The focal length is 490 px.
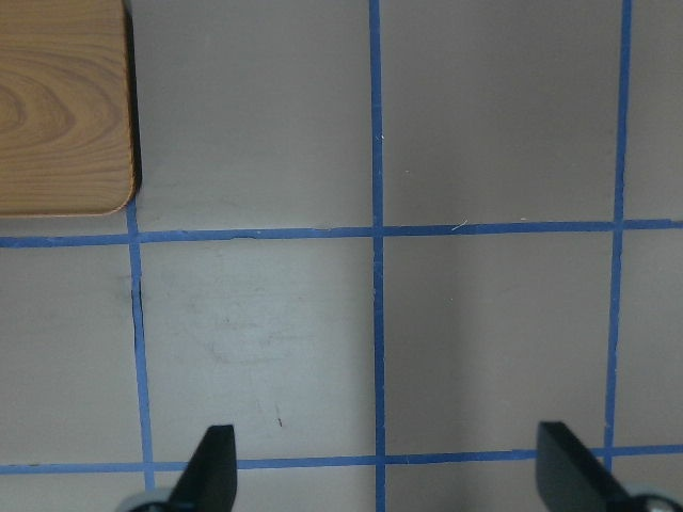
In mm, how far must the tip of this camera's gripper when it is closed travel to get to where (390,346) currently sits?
345

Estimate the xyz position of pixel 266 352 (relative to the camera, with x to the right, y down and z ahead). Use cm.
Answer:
(-8.1, 9.9, 50.0)

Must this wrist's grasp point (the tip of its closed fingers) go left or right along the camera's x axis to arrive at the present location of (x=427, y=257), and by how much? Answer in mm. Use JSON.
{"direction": "right", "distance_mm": 69}

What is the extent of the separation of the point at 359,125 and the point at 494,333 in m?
0.25

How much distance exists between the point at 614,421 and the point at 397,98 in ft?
1.32

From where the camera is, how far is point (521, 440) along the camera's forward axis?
1.694 ft

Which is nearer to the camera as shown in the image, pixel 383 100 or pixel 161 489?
pixel 383 100

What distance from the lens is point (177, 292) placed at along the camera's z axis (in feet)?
1.61

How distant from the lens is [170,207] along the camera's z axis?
482 millimetres

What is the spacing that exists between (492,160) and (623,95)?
142 mm

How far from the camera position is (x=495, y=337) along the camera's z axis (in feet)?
1.65

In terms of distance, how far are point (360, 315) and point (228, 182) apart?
0.604 feet

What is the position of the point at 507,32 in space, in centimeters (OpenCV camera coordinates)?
(15.4, -21.3, 47.2)

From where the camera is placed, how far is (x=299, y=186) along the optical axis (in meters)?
0.48

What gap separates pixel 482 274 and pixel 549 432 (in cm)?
36.8

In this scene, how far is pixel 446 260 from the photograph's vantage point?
1.621 feet

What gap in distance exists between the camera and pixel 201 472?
118 millimetres

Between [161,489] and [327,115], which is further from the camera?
[161,489]

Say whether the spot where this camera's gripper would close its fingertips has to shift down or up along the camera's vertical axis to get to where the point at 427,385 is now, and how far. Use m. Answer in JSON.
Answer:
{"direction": "down", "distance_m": 0.076}

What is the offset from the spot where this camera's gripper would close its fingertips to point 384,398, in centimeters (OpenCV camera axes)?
(2.8, 8.9, 34.8)

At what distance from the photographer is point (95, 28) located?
460 millimetres

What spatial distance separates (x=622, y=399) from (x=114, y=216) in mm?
549

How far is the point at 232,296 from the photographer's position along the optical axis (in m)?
0.49

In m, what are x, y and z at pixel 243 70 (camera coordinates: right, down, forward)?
(-0.097, -0.176, 0.470)
